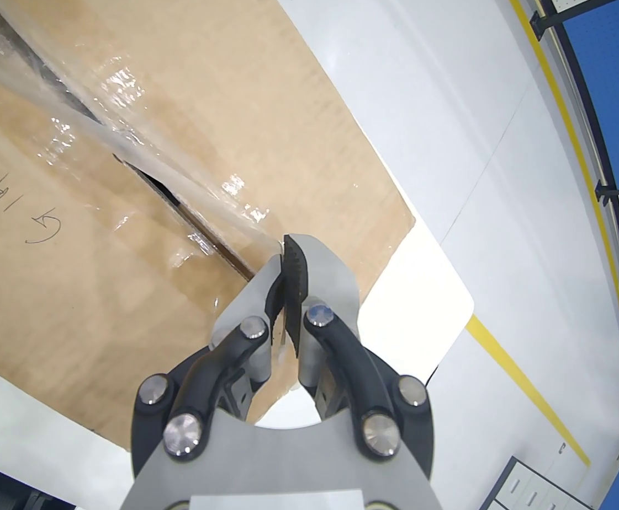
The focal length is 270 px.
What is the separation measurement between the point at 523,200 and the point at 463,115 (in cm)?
71.0

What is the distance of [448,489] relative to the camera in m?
1.673

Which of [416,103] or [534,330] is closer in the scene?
[416,103]

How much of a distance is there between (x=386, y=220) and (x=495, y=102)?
1.698 meters

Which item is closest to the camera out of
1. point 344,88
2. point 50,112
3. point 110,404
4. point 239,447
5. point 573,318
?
point 239,447

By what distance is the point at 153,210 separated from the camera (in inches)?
4.90

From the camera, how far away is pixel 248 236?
13.7 cm

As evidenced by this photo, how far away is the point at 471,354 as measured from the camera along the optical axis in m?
1.555

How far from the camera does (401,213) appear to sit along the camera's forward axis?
0.194 metres

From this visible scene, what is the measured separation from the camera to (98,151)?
0.361 feet

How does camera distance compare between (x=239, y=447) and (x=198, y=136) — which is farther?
(x=198, y=136)

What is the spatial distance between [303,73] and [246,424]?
16.7cm

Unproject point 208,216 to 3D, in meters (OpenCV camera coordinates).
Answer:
(-0.050, -0.017, 0.128)

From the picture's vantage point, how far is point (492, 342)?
5.331ft

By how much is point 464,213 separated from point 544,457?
2.610m

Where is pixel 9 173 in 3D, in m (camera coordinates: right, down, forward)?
(-0.127, -0.034, 0.097)

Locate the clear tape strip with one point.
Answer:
(130, 141)

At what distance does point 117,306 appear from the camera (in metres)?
0.126
